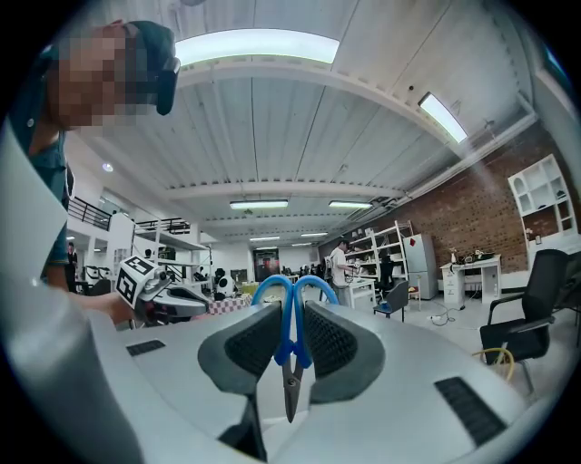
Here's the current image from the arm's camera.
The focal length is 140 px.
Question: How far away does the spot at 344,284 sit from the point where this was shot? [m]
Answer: about 2.95 metres

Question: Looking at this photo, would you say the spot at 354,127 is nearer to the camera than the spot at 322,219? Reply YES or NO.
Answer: YES

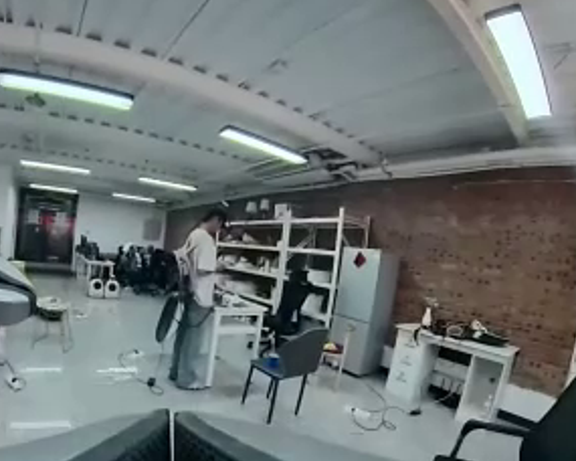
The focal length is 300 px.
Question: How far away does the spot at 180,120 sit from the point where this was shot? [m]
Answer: about 4.94 metres

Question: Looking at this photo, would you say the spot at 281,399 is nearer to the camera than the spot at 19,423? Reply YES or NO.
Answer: NO

